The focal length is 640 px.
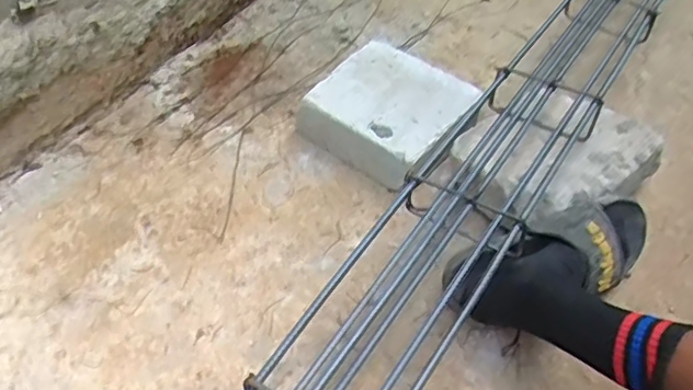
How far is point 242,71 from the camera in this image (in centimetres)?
112.6

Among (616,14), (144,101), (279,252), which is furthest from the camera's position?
(616,14)

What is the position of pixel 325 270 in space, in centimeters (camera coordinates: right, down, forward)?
(-2.8, 10.0, 85.3)

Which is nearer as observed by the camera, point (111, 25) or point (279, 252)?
point (279, 252)

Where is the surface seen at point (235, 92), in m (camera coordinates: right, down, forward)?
(-0.188, -0.173, 1.083)

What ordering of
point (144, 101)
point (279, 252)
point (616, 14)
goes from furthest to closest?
point (616, 14)
point (144, 101)
point (279, 252)

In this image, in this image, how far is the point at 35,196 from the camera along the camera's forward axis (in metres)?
0.908

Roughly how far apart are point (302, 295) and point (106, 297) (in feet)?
0.798

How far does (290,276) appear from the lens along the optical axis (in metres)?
0.839

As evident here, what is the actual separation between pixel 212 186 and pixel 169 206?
0.223 ft

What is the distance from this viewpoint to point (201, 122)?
1041mm

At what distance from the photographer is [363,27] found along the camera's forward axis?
1242mm

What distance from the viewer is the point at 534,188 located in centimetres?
84.1

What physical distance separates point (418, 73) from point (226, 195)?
35.7 centimetres

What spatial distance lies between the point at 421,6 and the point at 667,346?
36.50 inches

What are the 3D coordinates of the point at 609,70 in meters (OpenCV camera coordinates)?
(0.424, -0.201, 1.036)

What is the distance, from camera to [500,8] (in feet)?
4.353

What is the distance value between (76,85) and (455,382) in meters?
0.682

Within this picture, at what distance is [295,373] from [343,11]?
78.8cm

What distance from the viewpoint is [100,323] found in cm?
77.8

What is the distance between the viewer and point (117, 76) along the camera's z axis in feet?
3.322

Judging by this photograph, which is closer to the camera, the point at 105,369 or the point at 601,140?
the point at 105,369

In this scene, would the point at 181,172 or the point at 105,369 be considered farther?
the point at 181,172
